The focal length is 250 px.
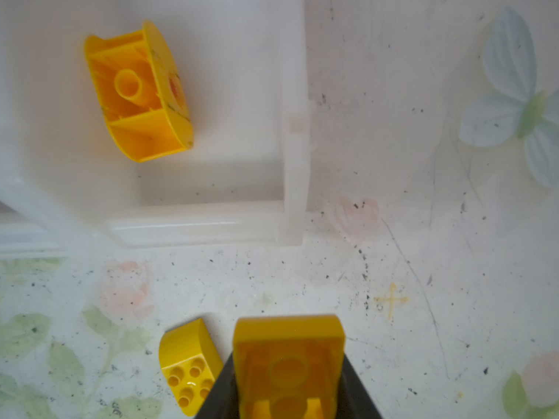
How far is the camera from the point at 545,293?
0.597 feet

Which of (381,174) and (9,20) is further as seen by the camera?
(381,174)

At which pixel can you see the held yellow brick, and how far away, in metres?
(288,364), 0.066 metres

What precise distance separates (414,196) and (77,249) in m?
0.239

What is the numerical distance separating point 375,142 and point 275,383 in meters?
0.150

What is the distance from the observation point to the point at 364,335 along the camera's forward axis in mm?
188

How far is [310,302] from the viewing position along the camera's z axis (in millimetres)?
186

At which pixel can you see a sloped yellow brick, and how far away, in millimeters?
[187, 366], 169 millimeters

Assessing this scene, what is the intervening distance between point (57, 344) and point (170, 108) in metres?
0.193

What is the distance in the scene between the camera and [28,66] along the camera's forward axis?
108mm

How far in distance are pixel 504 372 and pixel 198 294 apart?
25.2 cm

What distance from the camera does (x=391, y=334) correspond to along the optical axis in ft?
0.616

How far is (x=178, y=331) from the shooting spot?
0.592ft

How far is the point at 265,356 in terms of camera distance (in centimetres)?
6.6

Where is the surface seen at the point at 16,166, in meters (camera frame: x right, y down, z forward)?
(-0.103, -0.016, 0.102)

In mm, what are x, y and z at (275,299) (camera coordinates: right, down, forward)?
(-2, 64, 186)

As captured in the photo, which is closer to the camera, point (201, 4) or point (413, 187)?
point (201, 4)

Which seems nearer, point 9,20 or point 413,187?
point 9,20

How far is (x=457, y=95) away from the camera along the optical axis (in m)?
0.163
